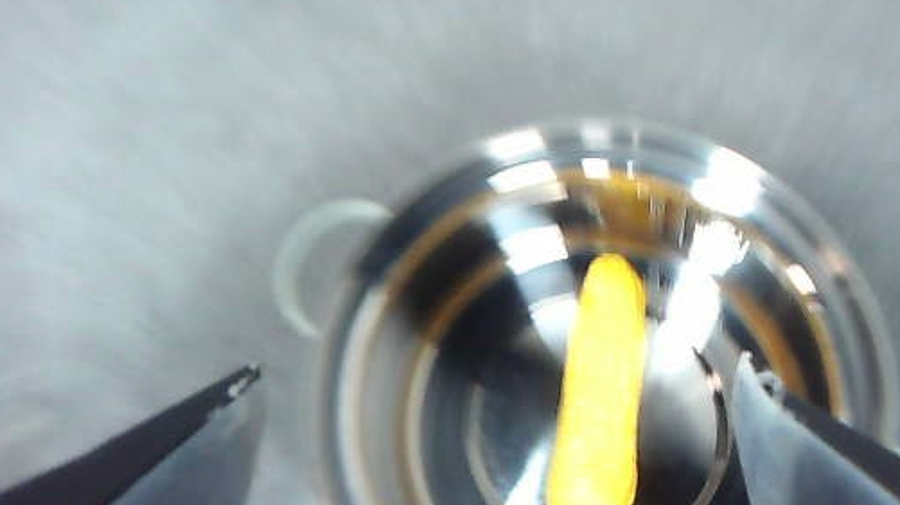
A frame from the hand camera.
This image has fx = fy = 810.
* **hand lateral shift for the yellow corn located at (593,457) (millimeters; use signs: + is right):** 35
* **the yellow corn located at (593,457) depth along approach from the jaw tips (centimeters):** 19.9
